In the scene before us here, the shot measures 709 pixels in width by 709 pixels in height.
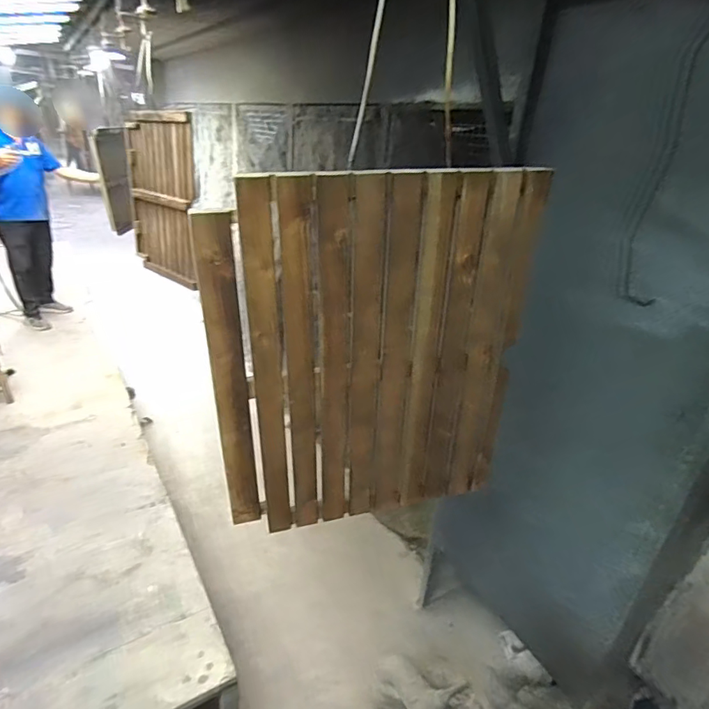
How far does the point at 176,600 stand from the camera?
67.50 inches

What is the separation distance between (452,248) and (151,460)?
7.105 feet

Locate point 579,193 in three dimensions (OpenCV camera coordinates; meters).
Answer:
(0.615, -0.440, 1.301)

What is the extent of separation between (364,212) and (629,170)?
80.1 centimetres

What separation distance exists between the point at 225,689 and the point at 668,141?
1983 mm

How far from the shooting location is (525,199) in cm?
82.1

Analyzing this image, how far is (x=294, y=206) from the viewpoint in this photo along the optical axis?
719mm

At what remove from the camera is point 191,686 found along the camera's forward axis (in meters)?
1.490

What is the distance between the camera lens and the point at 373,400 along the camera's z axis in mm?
946

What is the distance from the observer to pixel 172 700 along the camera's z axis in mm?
1453

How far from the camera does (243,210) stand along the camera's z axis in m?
0.701

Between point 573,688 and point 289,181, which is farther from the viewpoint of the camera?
point 573,688

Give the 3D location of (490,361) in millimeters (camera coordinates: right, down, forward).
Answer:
(280, 15, 976)

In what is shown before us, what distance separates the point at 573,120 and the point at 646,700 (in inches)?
78.93

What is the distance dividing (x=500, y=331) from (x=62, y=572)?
1859 millimetres

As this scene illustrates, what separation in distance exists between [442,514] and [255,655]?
1.035 m

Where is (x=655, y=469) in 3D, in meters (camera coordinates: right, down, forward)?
(0.815, 0.312, 1.285)

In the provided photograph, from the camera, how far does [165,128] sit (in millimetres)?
2177

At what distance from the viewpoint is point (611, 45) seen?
116.9cm

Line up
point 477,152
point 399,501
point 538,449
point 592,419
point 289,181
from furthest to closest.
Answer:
point 477,152, point 538,449, point 592,419, point 399,501, point 289,181

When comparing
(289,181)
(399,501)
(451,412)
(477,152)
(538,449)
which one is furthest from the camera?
(477,152)

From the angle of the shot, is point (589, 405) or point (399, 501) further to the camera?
point (589, 405)

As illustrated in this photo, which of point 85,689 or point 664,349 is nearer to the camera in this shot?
point 664,349
